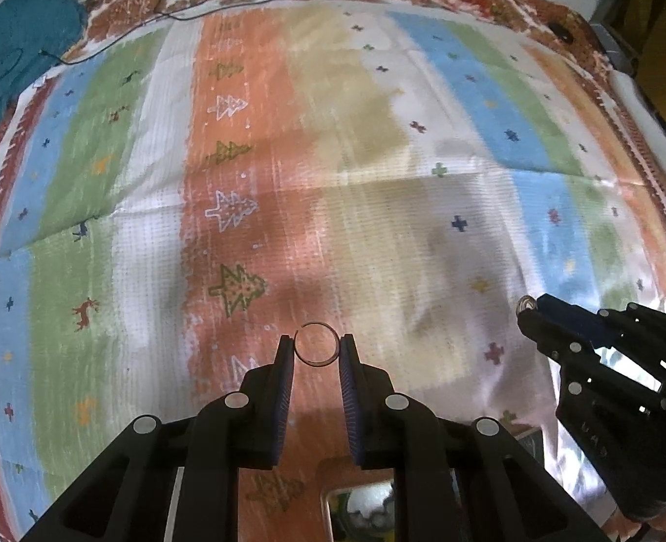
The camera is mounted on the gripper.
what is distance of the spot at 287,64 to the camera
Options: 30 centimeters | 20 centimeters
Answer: 30 centimeters
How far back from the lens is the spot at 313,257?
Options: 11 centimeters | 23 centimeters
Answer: 23 centimeters
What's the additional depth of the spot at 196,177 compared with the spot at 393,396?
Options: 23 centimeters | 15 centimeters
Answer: 15 centimeters
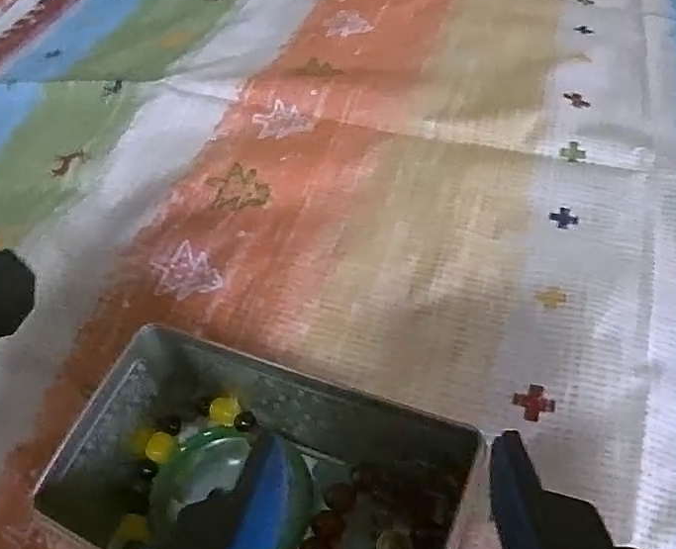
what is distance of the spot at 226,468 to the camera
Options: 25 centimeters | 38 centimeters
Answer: 25 centimeters
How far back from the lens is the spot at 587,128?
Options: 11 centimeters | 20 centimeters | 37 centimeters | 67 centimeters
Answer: 37 centimeters
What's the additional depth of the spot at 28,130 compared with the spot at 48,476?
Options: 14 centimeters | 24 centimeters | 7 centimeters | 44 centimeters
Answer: 24 centimeters
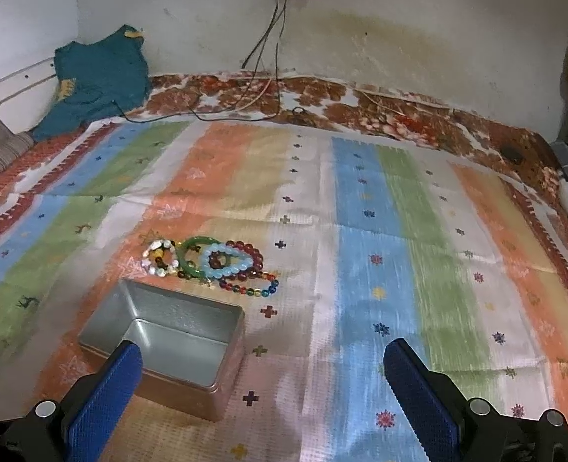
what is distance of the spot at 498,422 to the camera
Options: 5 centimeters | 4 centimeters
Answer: 5 centimeters
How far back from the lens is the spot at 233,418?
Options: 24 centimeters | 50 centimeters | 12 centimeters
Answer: 24 centimeters
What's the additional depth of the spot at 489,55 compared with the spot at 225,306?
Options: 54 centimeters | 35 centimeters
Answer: 54 centimeters
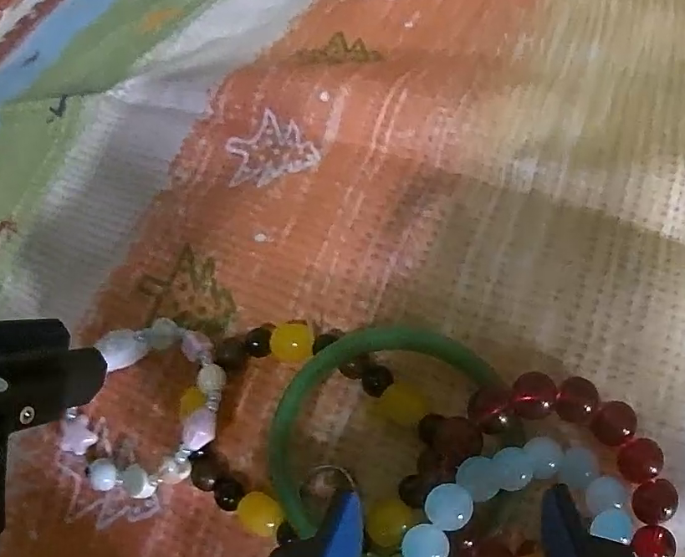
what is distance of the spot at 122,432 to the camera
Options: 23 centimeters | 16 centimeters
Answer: 16 centimeters
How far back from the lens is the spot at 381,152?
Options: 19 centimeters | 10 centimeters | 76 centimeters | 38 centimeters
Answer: 19 centimeters
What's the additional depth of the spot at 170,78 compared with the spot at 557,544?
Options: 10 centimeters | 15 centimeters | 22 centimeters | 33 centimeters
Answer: 15 centimeters
